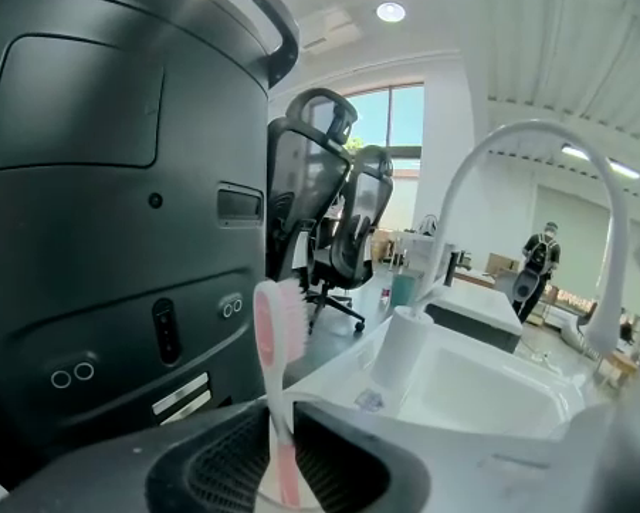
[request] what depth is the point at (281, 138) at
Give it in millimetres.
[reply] 639
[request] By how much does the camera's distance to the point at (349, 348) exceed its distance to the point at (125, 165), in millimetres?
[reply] 169
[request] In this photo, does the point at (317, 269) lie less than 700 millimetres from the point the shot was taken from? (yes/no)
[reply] No.
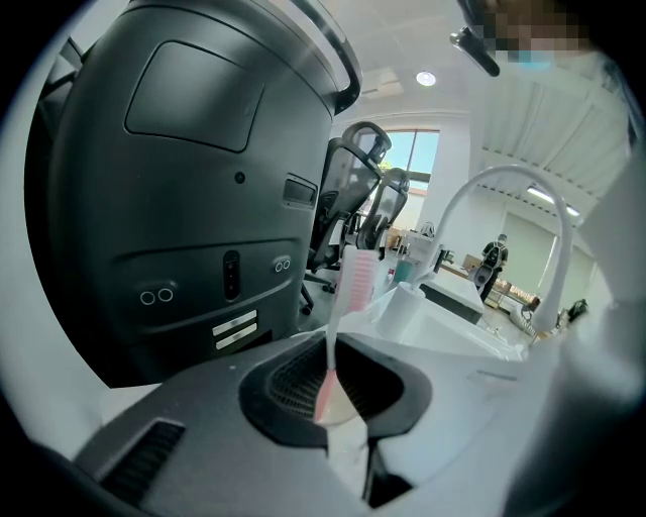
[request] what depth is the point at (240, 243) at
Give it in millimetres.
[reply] 227
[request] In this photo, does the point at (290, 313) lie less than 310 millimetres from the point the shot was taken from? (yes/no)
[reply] No.
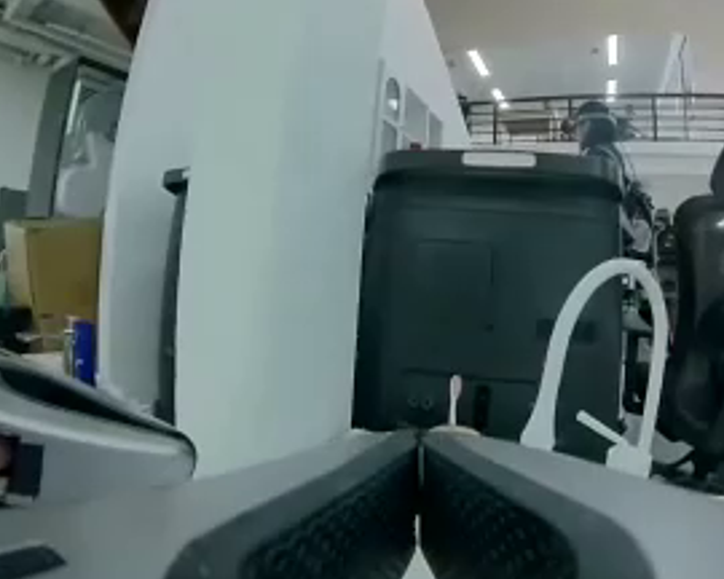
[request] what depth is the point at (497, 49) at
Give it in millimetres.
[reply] 5478
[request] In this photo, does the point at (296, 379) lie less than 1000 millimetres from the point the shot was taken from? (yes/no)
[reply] Yes.
